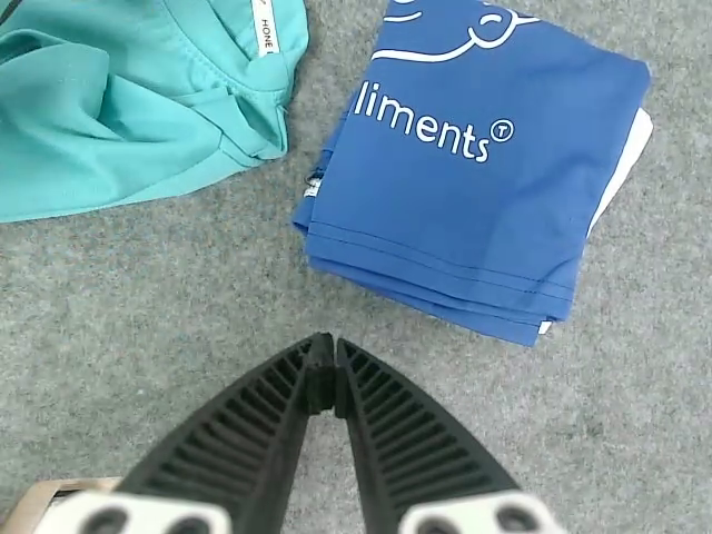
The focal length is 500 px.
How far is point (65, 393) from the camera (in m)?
0.250
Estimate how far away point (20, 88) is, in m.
0.220
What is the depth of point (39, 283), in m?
0.247
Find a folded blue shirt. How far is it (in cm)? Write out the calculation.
Pixel: (490, 189)
Edge pixels: (349, 105), (598, 218)
Size in pixels = sqrt((598 - 349)^2 + (218 - 105)^2) = 273 px
Real size ≈ 14.4 cm
Depth = focal length * real size / size in pixels = 500 * 14.4 / 273 = 26.4 cm
